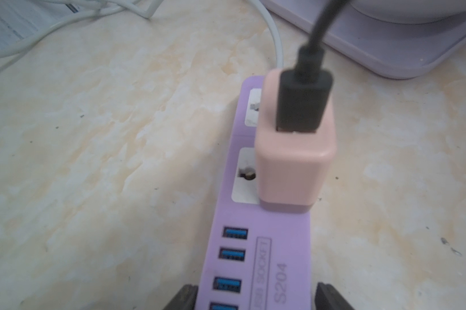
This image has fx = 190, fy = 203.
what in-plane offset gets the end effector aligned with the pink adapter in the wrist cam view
15 mm right and 64 mm up should do it.
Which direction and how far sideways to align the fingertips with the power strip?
Looks like 2 mm right.
